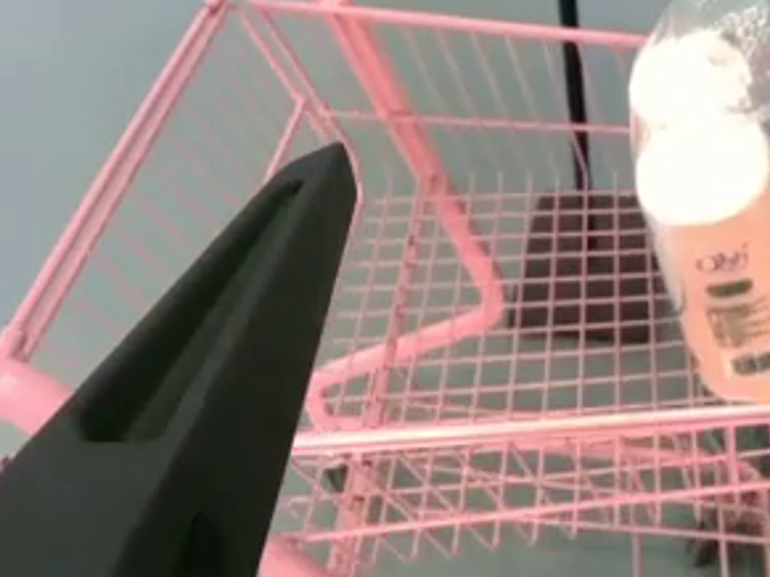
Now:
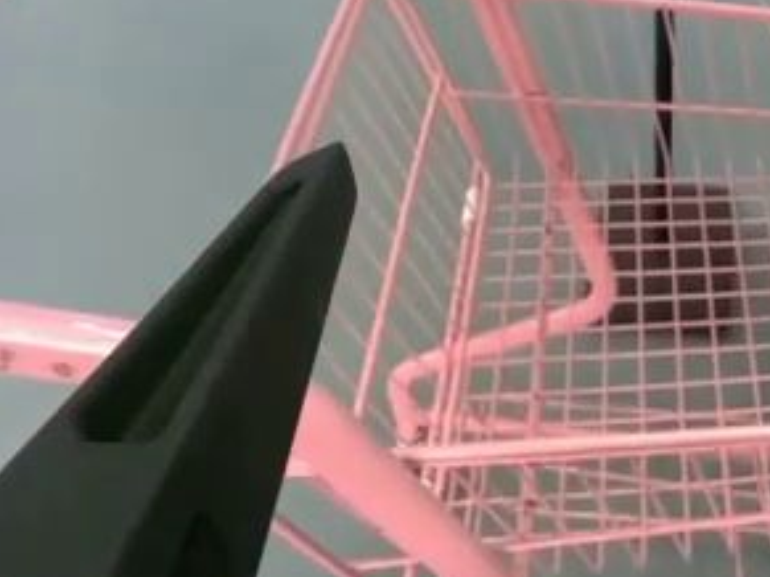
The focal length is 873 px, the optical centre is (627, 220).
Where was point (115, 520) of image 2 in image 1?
on the gripper
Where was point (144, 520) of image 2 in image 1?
on the gripper
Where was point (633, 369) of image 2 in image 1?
[539, 368]
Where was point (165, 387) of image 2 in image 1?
on the gripper
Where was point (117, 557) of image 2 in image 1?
on the gripper
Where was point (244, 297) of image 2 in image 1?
on the gripper
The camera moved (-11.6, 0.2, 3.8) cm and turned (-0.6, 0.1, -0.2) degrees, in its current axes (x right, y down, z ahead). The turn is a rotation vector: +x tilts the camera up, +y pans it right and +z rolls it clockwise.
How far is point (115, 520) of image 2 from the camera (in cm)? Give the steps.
Same point in image 1: it moves with the camera, so can't triangulate
Depth ≈ 7.0 cm
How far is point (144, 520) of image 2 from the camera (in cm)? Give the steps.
Same point in image 1: it moves with the camera, so can't triangulate
Depth ≈ 7.1 cm
